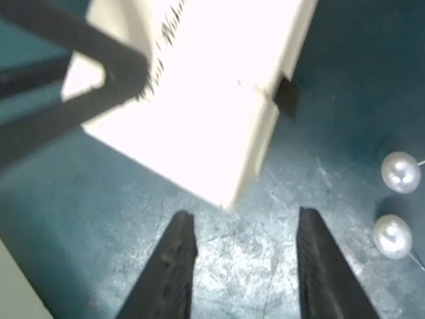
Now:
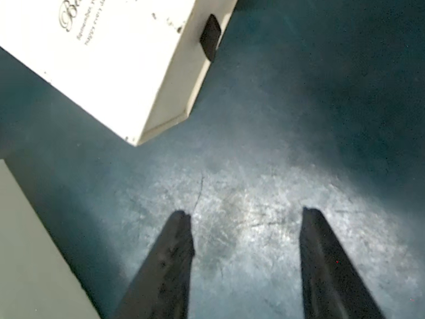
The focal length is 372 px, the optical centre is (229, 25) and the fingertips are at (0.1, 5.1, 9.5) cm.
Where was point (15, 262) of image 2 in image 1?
out of view
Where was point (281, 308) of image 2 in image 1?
[236, 315]
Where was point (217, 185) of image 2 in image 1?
[175, 206]
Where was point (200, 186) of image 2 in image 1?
[161, 209]
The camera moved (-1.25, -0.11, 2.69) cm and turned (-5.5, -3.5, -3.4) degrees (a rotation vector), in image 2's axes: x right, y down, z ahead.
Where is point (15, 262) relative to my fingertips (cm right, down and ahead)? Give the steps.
Same point in image 1: out of view, so can't triangulate
Estimated depth ≈ 16.2 cm
Right of the camera ≈ -9.4 cm
Down from the camera ≈ 9.7 cm
Offset = (right, down, depth) − fingertips = (-9.4, 9.7, 16.2) − (0.1, 5.1, 9.5) = (-9.5, 4.6, 6.7) cm
Would the fingertips close on that exact spot? no
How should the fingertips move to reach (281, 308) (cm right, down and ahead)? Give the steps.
Same point in image 1: (236, 315)
Lens distortion: small
With the camera's turn undone = (236, 315) rotated by (5.5, 3.5, 3.4) degrees = (242, 262)
Shift in y = 262 − 308 = -46 px
Pixels from centre = 262 − 25 = 237 px
Depth = (focal length × move down − pixels from centre × move ahead) ÷ shift = (372 × (-0.11) − 237 × 2.69) ÷ (-46) = (-40.92 − 637.53) ÷ (-46) = -678.45 ÷ (-46) = 14.7 cm
Right of the camera ≈ 2.0 cm
Down from the camera ≈ 10.4 cm
Offset = (right, down, depth) − fingertips = (2.0, 10.4, 14.7) − (0.1, 5.1, 9.5) = (1.9, 5.3, 5.2) cm
Would the fingertips close on that exact spot? no
